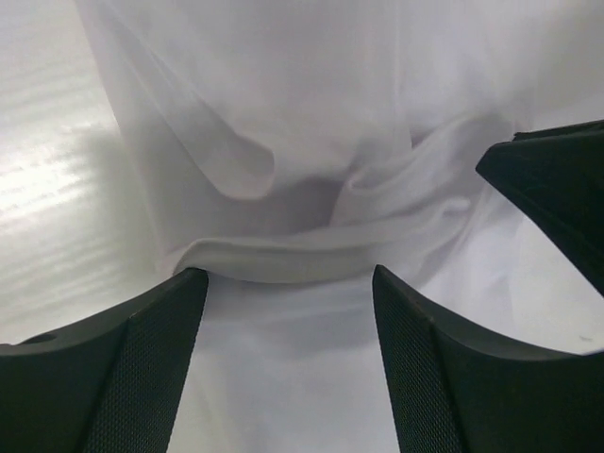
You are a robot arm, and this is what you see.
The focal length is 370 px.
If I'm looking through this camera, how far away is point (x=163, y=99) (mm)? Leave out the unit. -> 137
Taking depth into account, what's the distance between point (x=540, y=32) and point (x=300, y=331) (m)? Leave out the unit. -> 0.193
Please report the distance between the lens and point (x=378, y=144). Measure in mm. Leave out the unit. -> 163
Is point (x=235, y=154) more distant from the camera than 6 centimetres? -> yes
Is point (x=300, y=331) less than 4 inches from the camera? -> no
